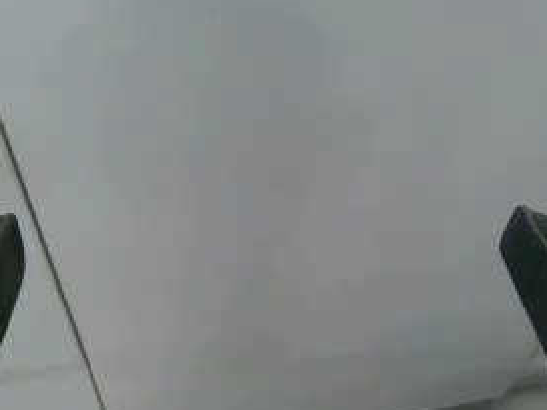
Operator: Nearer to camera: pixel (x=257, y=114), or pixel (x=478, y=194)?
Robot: pixel (x=257, y=114)
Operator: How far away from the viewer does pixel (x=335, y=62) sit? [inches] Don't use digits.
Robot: thirteen inches
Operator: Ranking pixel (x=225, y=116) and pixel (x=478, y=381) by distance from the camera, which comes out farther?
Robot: pixel (x=478, y=381)
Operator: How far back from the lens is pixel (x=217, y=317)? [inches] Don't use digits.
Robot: eighteen inches
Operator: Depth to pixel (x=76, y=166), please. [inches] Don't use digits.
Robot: thirteen inches
